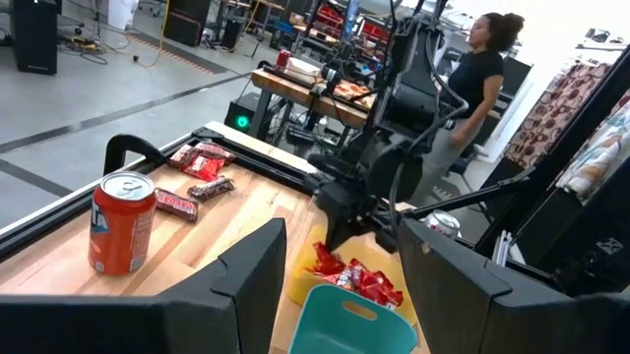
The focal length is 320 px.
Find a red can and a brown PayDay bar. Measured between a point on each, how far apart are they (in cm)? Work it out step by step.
Red can: pixel (123, 200), depth ≈ 34.7 cm
Brown PayDay bar: pixel (204, 191), depth ≈ 59.7 cm
Difference in the image plane ≈ 0.1 cm
Depth difference = 59.7 − 34.7 = 25.0 cm
Distance = √(difference in the image plane² + depth difference²) = √(0.1² + 25.0²) = 25.0 cm
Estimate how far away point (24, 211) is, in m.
1.453
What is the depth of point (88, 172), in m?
1.854
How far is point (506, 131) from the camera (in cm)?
399.5
